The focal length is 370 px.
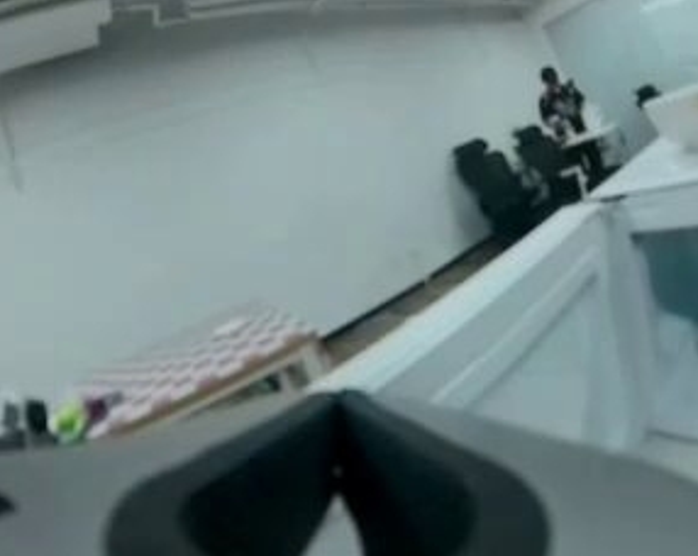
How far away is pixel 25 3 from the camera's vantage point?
1361 millimetres

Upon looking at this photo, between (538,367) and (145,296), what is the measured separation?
9.002 ft

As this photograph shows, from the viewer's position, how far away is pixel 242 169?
2733 millimetres

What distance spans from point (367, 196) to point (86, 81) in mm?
2521

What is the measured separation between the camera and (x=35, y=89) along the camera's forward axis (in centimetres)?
200.9

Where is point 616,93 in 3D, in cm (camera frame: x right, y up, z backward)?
(351.1, 224.0, -378.6)

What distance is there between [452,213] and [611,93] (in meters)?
2.937

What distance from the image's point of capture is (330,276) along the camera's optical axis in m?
3.062

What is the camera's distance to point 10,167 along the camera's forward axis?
1.990 m

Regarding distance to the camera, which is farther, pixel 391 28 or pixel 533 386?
pixel 391 28

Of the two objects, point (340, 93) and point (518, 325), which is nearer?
point (518, 325)

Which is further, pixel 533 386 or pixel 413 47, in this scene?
pixel 413 47

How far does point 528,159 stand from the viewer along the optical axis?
303.6 cm

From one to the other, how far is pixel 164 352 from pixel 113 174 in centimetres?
165.8

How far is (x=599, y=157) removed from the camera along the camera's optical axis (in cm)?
300.7

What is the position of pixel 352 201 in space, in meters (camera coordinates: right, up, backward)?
(0.034, 0.662, -3.124)

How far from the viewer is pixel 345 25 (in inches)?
121.25

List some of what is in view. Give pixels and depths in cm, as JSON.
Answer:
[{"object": "door", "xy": [523, 310], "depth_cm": 22.7}]
